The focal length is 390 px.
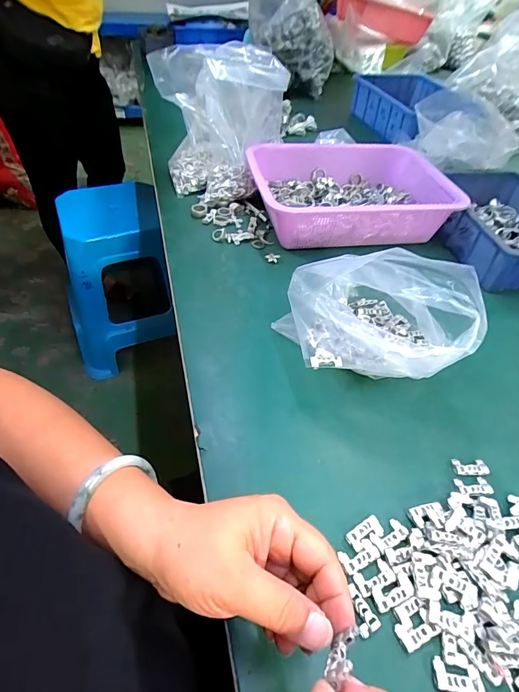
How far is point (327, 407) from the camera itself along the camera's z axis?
40.2cm

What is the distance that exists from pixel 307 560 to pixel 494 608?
0.17 meters

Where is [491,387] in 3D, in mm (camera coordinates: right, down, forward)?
(257, 46, 436)

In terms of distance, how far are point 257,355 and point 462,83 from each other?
1.02 meters

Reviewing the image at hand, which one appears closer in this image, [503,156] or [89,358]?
[503,156]

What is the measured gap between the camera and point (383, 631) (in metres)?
0.27

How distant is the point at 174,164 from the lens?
665 millimetres

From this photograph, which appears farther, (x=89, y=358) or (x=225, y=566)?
(x=89, y=358)

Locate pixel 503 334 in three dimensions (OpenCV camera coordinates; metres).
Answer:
(0.308, -0.015, 0.497)

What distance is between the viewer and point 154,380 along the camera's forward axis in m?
1.29

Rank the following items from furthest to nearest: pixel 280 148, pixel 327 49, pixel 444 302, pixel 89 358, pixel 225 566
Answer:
pixel 89 358 → pixel 327 49 → pixel 280 148 → pixel 444 302 → pixel 225 566

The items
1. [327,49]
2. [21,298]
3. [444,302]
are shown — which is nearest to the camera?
[444,302]

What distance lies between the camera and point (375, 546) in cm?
30.8

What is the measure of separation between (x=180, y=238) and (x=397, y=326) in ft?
1.11

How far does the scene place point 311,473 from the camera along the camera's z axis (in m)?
0.35

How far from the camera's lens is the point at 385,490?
1.128 feet

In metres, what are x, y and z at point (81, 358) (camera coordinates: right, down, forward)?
(-0.583, 0.042, 1.291)

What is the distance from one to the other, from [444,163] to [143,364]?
0.97 metres

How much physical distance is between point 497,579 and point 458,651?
60 millimetres

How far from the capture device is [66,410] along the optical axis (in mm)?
304

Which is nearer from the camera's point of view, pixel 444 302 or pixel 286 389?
pixel 444 302

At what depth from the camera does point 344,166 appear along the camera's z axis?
0.68 metres

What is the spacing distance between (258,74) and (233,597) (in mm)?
616
